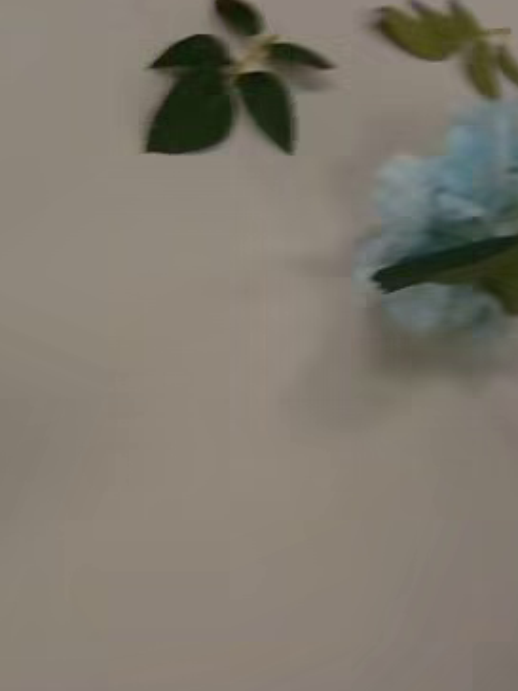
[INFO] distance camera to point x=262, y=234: 42 centimeters
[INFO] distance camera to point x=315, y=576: 34 centimeters
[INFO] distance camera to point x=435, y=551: 38 centimeters
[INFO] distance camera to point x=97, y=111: 41 centimeters
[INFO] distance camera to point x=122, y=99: 42 centimeters
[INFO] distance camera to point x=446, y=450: 41 centimeters
